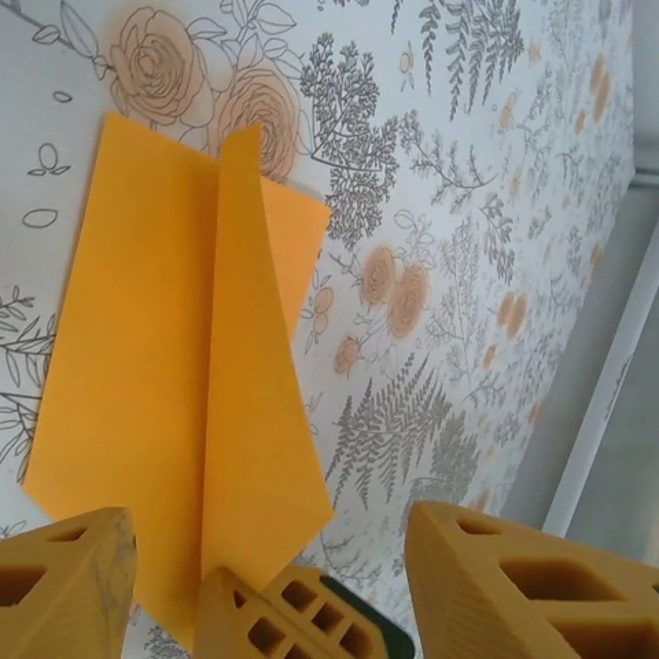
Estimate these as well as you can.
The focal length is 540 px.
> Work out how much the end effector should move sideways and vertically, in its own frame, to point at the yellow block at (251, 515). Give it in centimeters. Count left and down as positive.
[0.5, 4.6]
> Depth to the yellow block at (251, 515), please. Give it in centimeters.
16.0
